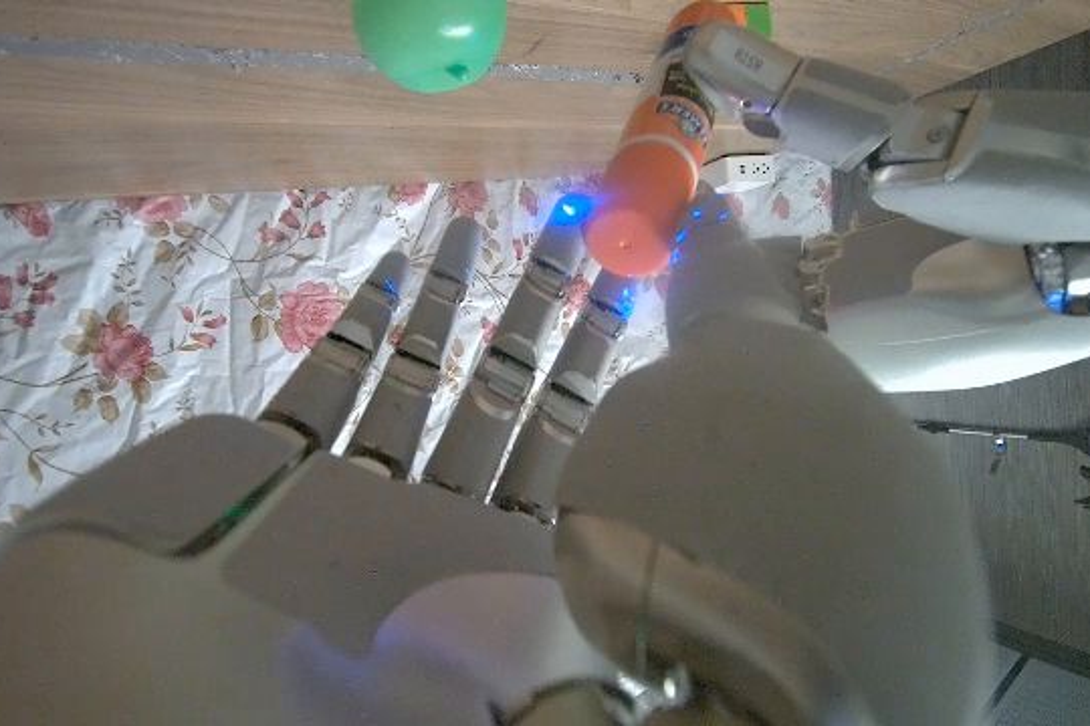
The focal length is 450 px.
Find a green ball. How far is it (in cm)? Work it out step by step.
Position in the image: (430, 39)
Opposite edges: (362, 46), (499, 46)
Apparent span = 499 - 362 = 137 px
Real span ~ 6.2 cm
Depth = focal length * real span / apparent span = 450 * 6.2 / 137 = 20.4 cm
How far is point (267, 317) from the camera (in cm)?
54.0
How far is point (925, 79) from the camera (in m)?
0.590
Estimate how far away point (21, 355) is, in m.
0.452
